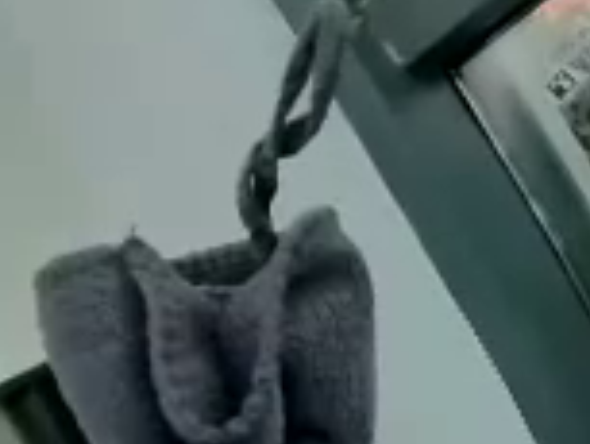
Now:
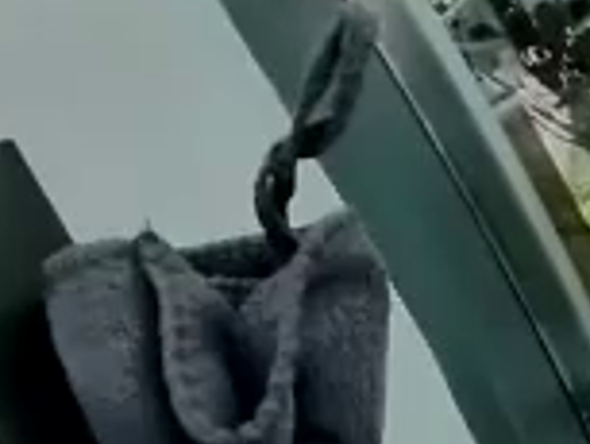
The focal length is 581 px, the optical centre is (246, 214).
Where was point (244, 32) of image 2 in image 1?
[378, 162]
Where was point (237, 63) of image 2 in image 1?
[374, 195]
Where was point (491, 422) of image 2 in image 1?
out of view
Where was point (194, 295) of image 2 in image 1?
on the gripper
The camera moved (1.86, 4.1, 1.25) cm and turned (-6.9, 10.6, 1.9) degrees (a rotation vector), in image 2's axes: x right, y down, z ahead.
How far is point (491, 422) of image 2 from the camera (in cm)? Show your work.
In image 1: out of view, so can't triangulate
Depth by eye ~ 40.0 cm
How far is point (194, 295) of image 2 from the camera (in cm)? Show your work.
In image 1: it moves with the camera, so can't triangulate
Depth by eye ~ 9.8 cm
